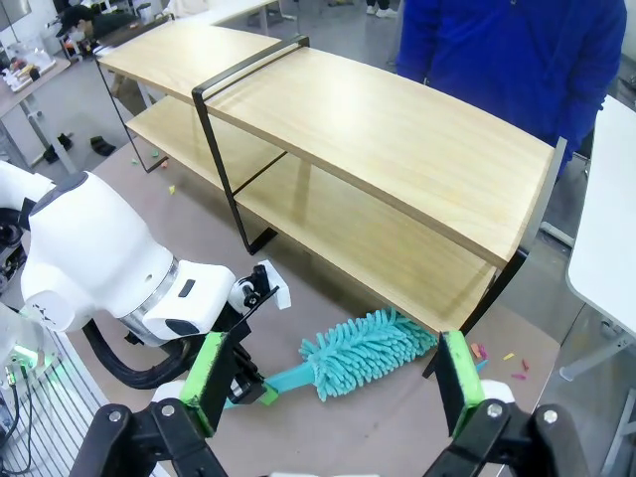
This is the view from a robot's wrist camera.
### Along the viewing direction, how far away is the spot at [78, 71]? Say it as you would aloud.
One hundred thirty inches

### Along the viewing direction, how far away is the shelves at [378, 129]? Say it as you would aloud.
Fourteen inches

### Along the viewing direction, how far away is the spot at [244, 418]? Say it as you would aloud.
Twenty inches

